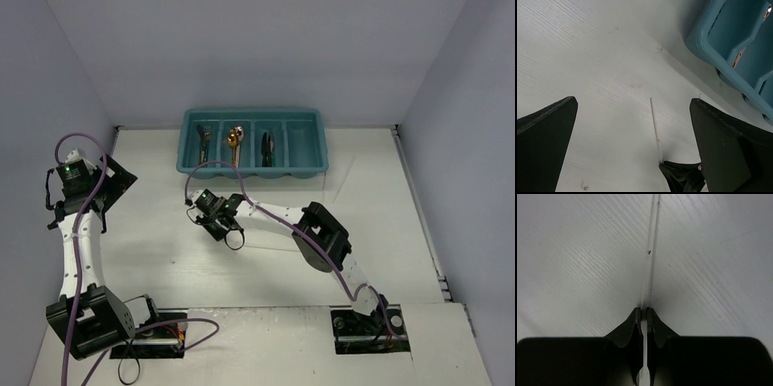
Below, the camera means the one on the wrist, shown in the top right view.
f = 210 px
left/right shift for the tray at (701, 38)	9.6 centimeters to the right
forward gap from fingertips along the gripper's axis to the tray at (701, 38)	16.5 centimeters
